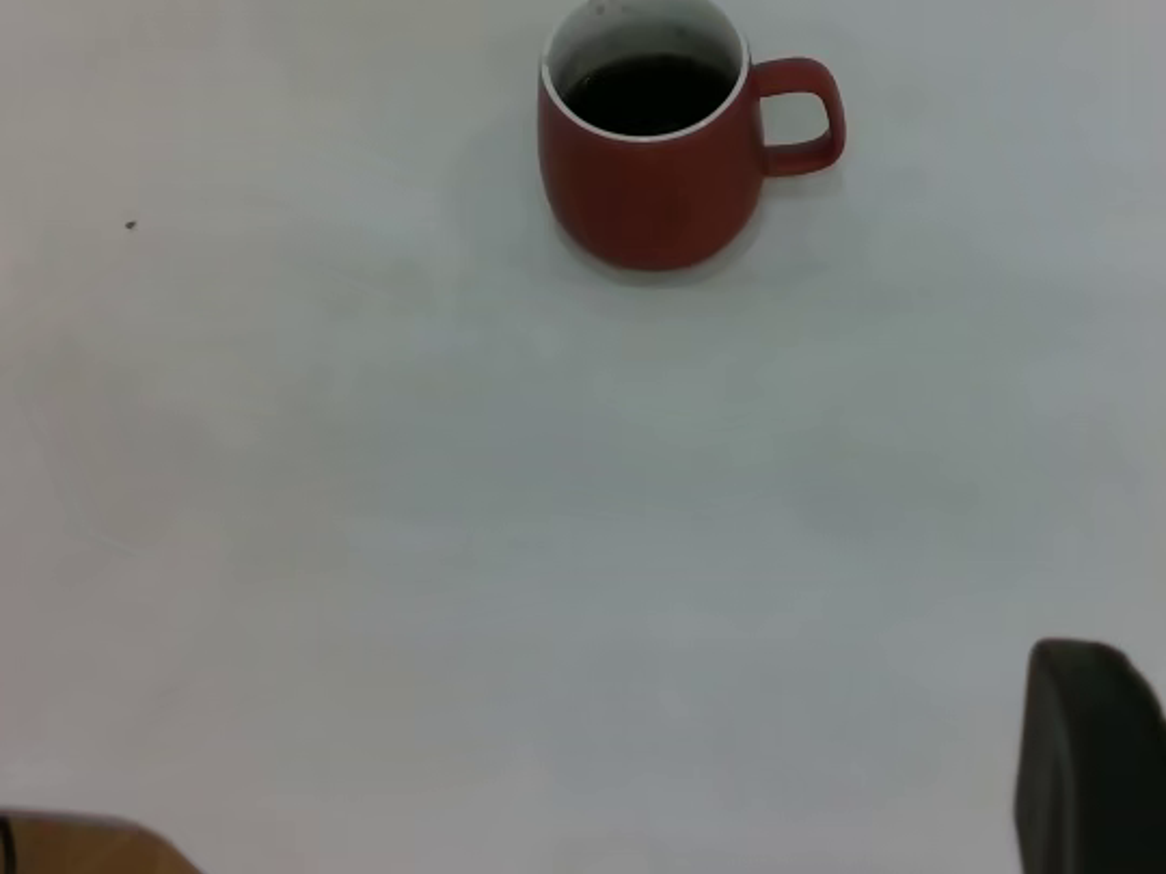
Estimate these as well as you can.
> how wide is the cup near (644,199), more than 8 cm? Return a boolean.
True
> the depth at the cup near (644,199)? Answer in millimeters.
Roughly 514 mm
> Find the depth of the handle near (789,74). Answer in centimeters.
Roughly 52.5 cm
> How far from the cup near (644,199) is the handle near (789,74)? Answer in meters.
Roughly 0.078 m
